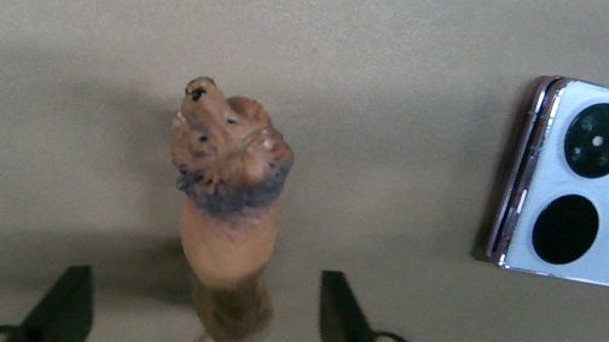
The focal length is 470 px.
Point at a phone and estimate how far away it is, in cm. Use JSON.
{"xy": [560, 202], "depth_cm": 19.5}
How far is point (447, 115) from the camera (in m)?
0.20
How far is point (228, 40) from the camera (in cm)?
17.9
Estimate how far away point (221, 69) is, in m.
0.18
